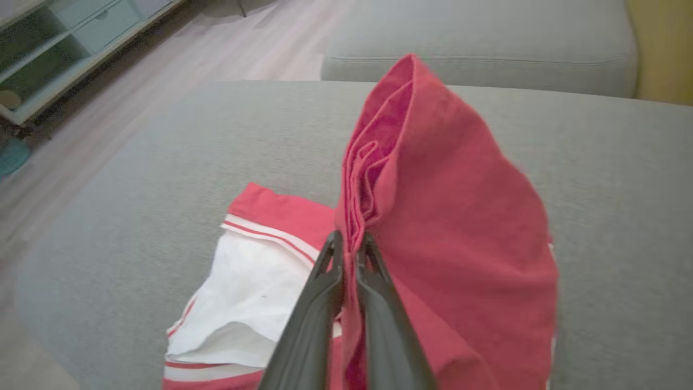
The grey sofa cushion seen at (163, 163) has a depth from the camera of 39 centimeters.
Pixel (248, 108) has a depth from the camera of 42 centimeters.
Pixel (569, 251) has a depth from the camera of 20 centimeters.
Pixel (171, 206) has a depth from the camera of 33 centimeters.
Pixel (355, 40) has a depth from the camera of 53 centimeters.
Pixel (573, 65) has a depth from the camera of 39 centimeters.
